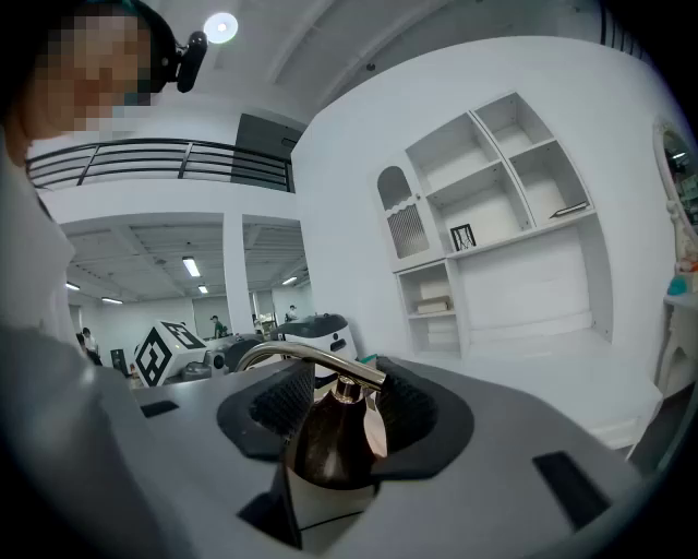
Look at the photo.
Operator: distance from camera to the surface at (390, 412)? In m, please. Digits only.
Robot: 0.08
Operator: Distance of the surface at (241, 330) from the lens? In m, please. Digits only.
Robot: 1.40
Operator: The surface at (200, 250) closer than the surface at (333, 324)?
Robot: no
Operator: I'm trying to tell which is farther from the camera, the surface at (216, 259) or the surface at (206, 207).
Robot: surface at (216, 259)
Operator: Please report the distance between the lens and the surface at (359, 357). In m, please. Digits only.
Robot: 1.51
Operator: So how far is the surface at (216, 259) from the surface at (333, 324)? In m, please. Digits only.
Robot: 3.14
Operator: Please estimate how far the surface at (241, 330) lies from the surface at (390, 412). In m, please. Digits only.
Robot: 1.74
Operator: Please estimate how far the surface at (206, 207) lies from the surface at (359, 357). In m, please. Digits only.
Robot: 2.23
